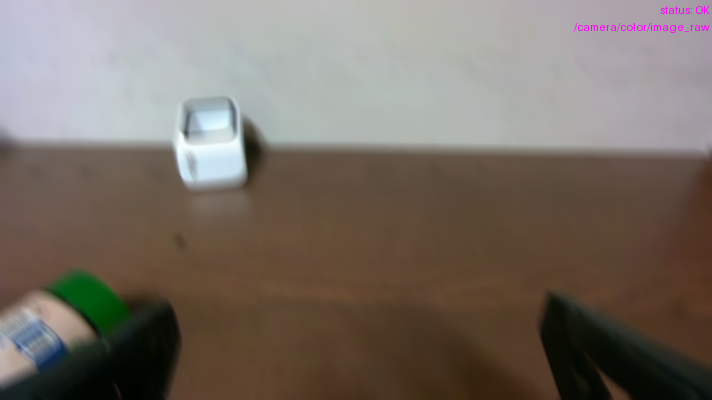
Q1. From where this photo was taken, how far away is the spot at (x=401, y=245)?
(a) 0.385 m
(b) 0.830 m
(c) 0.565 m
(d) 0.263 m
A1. (a) 0.385 m

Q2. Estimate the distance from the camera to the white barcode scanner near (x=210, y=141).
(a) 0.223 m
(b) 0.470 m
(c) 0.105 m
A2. (b) 0.470 m

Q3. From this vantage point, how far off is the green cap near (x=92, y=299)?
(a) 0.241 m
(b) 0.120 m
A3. (a) 0.241 m

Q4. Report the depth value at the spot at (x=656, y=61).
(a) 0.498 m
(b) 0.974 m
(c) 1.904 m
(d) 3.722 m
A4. (a) 0.498 m

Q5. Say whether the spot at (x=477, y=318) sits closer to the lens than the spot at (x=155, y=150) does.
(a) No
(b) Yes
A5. (b) Yes

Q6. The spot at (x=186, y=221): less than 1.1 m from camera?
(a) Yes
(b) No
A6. (a) Yes

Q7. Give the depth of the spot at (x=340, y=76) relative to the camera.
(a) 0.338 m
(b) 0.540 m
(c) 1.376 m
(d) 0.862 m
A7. (b) 0.540 m

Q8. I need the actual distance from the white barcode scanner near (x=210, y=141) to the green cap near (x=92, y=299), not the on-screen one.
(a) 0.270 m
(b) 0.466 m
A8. (a) 0.270 m

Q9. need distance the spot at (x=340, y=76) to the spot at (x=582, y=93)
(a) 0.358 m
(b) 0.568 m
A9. (a) 0.358 m

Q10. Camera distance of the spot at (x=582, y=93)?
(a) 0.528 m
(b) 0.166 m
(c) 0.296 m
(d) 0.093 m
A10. (a) 0.528 m

